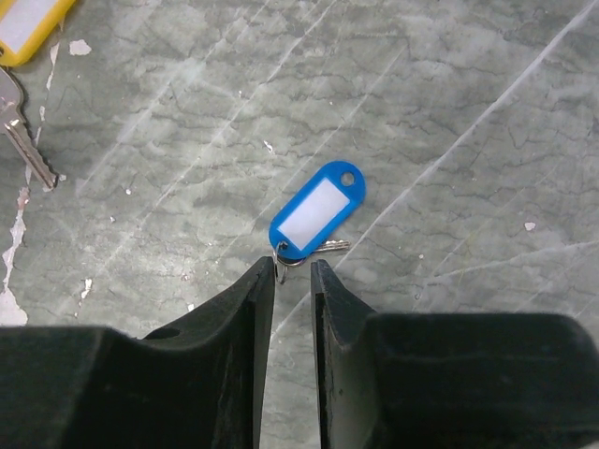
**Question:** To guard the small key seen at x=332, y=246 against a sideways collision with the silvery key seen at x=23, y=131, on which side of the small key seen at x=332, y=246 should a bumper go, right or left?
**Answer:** Left.

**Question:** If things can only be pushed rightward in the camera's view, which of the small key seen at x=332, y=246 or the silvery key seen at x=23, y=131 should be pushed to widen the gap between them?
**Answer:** The small key.

